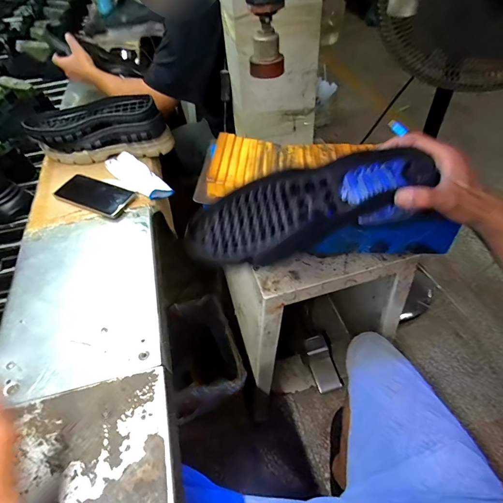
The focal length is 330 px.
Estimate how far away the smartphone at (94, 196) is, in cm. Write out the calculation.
Opposite edges: (63, 183), (126, 207)
Actual size parallel to the image plane ≈ 13.8 cm
Apparent size = √((126 − 63)² + (207 − 183)²) = 67 px
Depth = focal length × actual size / apparent size = 330 × 13.8 / 67 = 68.0 cm
